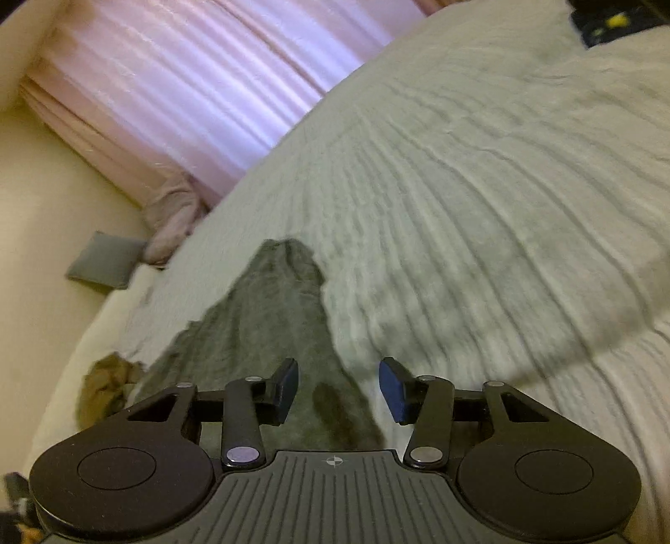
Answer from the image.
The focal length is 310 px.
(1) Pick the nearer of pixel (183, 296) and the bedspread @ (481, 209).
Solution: The bedspread @ (481, 209)
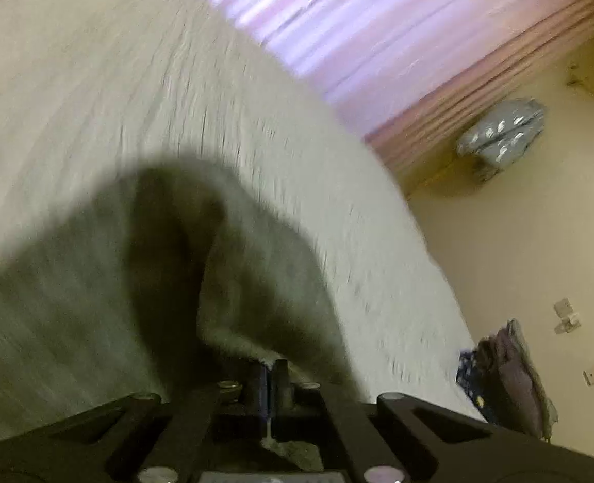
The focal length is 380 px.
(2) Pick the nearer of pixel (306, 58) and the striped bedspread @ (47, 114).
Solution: The striped bedspread @ (47, 114)
